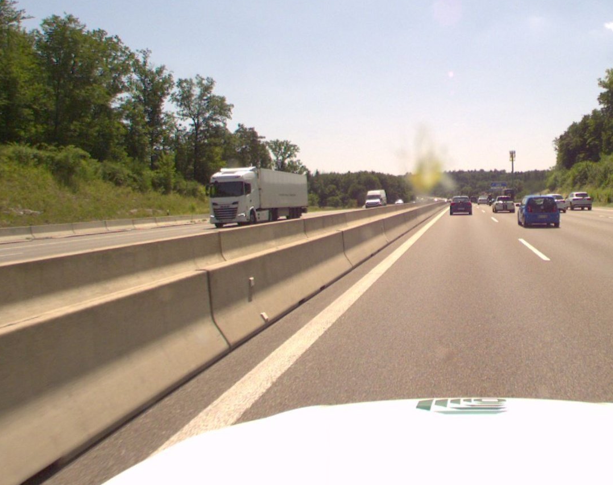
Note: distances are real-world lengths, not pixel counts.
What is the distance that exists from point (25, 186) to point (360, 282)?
45476 mm

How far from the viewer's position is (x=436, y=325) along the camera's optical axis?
21.0 feet

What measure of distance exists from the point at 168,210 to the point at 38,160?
1258 centimetres

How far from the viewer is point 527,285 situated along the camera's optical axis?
8.63 m

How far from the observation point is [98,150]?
79168 mm

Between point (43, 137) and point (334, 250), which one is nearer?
point (334, 250)

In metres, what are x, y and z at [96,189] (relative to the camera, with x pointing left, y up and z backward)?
(18.14, 5.11, -57.41)

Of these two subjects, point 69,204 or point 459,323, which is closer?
point 459,323

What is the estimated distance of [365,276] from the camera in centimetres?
1076

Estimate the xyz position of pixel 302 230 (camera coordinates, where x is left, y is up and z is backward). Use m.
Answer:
(-0.07, 0.37, -17.65)

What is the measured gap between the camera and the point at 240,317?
21.3 feet

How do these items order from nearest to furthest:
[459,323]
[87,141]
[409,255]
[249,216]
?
[459,323], [409,255], [249,216], [87,141]

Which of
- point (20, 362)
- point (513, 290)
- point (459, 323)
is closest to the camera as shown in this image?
point (20, 362)

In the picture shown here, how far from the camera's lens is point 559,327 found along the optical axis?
19.1ft

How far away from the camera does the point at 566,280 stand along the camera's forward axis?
877 centimetres

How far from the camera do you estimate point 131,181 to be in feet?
206

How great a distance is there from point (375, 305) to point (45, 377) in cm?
467

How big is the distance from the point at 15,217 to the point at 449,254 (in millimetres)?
37924

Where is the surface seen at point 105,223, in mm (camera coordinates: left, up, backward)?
(13709, 1536, -45627)

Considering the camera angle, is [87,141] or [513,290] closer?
[513,290]

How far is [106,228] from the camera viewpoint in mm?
45598

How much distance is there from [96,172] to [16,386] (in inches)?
2335

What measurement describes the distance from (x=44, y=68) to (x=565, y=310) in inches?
2867
